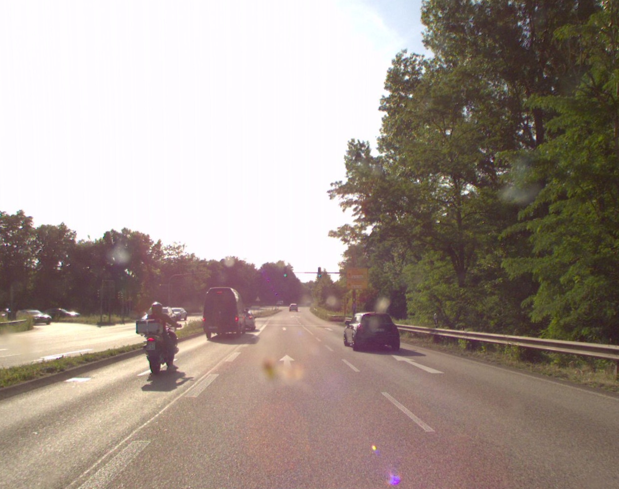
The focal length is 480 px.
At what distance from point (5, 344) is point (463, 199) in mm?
26147

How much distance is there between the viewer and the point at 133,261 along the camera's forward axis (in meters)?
76.8

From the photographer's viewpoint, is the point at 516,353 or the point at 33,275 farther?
the point at 33,275

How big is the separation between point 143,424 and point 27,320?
37873 millimetres

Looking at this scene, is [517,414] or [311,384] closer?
[517,414]

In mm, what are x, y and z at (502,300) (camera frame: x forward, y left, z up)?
(24161, -9455, -2845)

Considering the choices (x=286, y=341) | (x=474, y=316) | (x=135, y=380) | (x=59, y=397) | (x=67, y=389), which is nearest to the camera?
(x=59, y=397)

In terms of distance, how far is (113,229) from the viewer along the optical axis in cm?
7622

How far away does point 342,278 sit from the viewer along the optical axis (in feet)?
173

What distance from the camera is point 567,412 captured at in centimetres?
700

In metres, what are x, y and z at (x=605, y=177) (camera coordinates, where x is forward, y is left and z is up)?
(14.64, -8.42, 1.78)

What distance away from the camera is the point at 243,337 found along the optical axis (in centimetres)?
2724

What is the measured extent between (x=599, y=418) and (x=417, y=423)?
2528 millimetres

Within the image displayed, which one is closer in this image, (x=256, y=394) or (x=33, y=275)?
(x=256, y=394)

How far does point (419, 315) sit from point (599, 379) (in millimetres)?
23114

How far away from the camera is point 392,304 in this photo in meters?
71.4

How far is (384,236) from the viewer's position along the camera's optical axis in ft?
99.0

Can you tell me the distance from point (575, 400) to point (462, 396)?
1737 millimetres

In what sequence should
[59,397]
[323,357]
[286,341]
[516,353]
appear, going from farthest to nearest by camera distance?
1. [286,341]
2. [323,357]
3. [516,353]
4. [59,397]

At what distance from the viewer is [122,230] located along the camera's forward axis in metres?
76.6

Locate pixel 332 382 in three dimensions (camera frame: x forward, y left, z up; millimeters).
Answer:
(9969, -469, -2916)

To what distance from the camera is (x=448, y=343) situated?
66.2 feet

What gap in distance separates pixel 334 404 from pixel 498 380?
14.8ft
